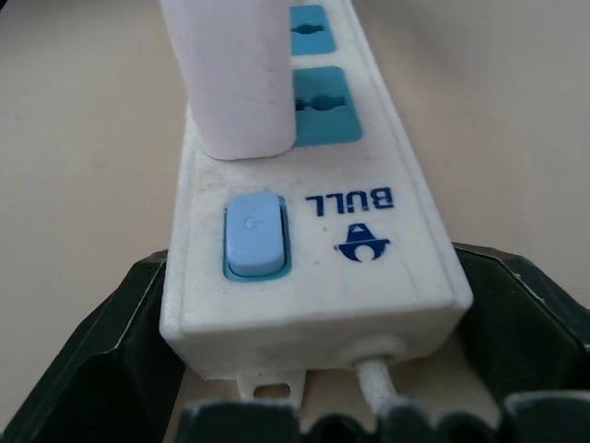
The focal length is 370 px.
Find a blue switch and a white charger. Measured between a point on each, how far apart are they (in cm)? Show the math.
Blue switch: at (254, 240), depth ~ 6.9 cm
White charger: at (312, 258), depth ~ 6.9 cm
Gap in the image plane ~ 1.1 cm
Depth gap = 6.9 - 6.9 = 0.0 cm
Distance = sqrt(gap in the image plane**2 + depth gap**2) = sqrt(1.1**2 + 0.0**2) = 1.1 cm
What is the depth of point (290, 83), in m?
0.08
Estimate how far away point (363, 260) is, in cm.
6.8
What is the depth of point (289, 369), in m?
0.08
